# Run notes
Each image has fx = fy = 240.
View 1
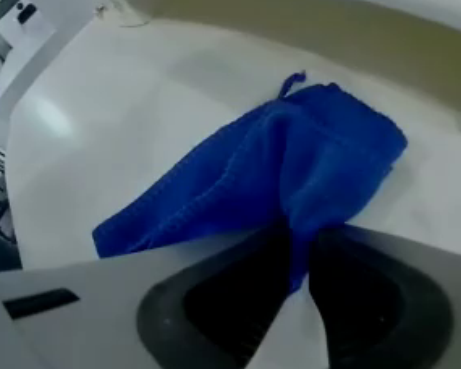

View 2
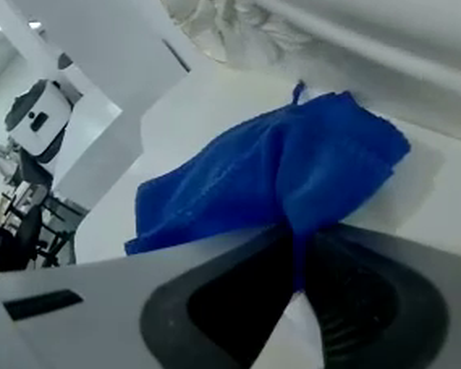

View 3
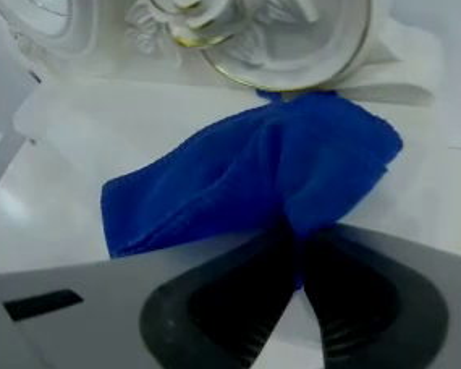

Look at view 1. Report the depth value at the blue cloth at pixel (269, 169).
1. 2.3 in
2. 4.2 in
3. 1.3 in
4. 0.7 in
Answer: 2.
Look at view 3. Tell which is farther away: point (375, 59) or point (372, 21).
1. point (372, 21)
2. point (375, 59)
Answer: 2.
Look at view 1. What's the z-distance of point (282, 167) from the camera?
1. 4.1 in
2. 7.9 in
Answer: 1.
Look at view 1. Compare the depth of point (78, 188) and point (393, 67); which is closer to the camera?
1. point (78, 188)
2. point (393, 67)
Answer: 2.
